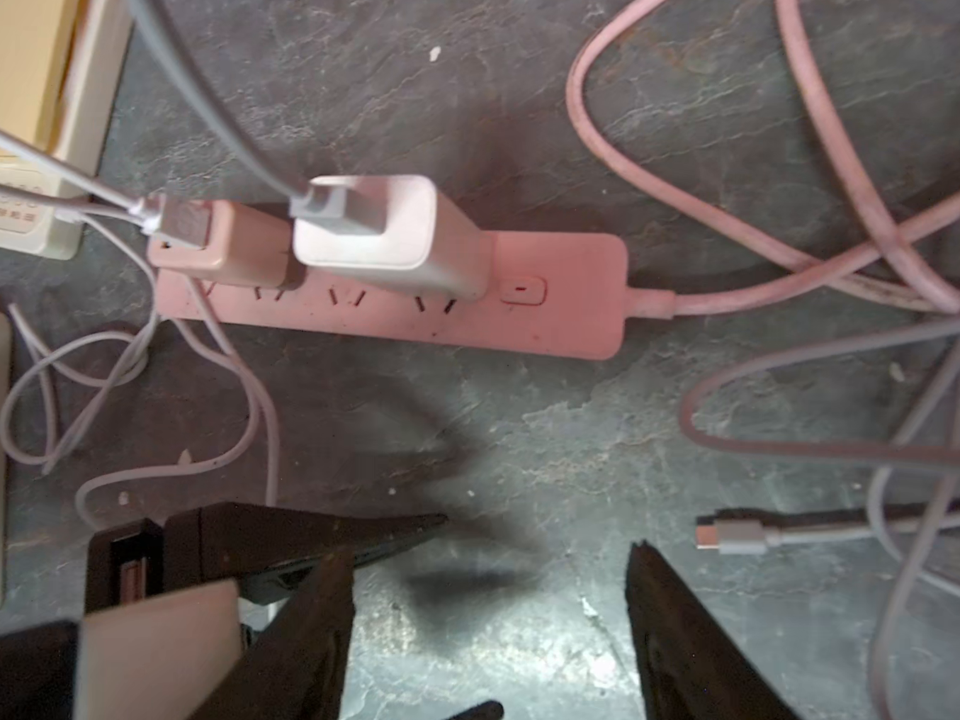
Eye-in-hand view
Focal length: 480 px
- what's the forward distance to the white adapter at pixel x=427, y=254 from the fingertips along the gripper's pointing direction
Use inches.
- 2.5 inches.
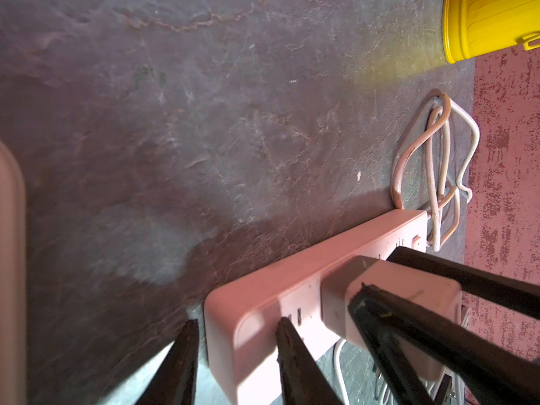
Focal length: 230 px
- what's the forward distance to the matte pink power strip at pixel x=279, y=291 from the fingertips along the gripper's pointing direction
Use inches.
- 0.3 inches.
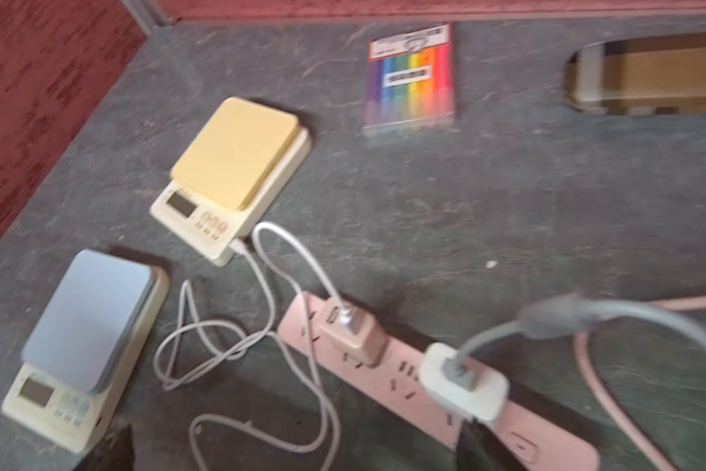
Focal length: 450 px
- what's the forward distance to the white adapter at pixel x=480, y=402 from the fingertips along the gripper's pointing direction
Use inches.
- 4.4 inches.
